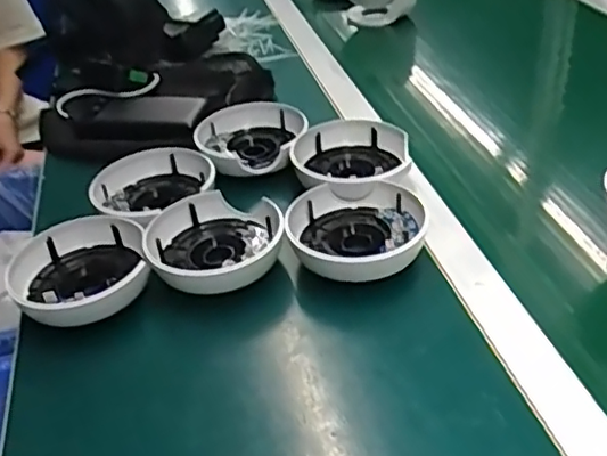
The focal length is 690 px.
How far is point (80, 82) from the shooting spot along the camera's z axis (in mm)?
889

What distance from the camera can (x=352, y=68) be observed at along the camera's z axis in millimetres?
1109

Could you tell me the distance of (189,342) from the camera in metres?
0.550

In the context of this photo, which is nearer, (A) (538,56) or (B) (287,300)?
(B) (287,300)

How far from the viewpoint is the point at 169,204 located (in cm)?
61.9

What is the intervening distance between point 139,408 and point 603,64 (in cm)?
109.1

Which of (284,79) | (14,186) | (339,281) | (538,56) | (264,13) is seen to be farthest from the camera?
(538,56)

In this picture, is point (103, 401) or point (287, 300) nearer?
point (103, 401)

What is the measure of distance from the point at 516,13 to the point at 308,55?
448 mm

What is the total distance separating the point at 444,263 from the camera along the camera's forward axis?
0.555 meters

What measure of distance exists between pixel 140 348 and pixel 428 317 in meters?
0.225

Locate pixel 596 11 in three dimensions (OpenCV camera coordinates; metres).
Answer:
(0.506, -0.373, 1.207)

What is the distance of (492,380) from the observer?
0.468 meters

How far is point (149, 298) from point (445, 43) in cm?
78.3

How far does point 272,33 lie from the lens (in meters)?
1.072

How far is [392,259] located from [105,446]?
25.2 centimetres

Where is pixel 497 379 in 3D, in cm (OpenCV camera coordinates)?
(13.0, 10.2, 46.9)

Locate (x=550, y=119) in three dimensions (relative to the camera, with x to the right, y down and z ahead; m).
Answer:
(0.471, -0.208, 1.330)

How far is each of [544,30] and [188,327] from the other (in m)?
0.984

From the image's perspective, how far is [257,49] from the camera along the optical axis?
40.59 inches

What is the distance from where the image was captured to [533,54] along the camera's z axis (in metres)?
1.289

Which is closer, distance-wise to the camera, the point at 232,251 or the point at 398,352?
the point at 398,352

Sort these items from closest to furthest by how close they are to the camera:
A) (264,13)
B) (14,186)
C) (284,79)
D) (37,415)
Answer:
(37,415)
(284,79)
(14,186)
(264,13)
